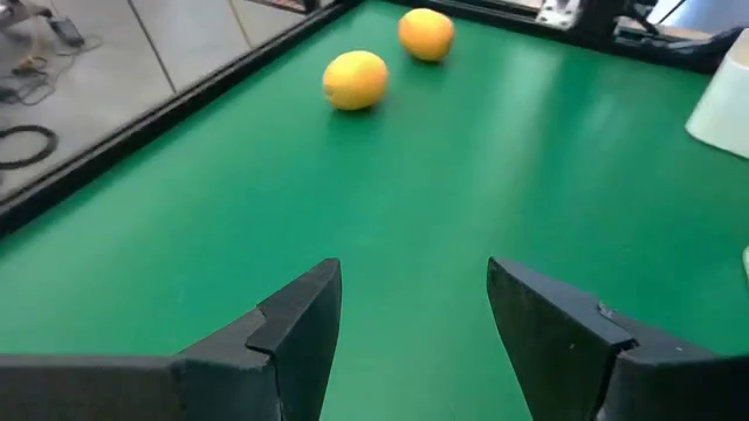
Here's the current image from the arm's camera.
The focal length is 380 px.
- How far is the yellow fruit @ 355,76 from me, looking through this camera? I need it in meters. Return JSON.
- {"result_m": 0.379}
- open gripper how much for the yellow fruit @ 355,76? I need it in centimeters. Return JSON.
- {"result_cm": 6.7}
